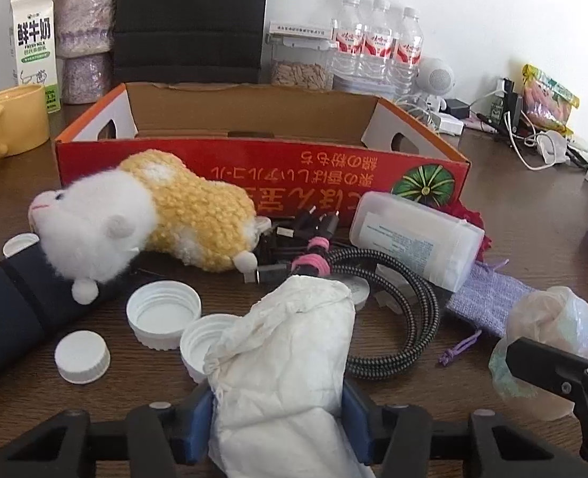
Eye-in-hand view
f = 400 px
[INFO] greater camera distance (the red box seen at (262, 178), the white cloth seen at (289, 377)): red box
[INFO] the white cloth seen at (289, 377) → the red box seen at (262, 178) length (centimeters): 19.1
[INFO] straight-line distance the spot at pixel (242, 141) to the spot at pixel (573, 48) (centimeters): 101.5
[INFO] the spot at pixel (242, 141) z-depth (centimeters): 27.3
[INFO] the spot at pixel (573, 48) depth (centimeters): 75.9
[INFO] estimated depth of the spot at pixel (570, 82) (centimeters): 81.1
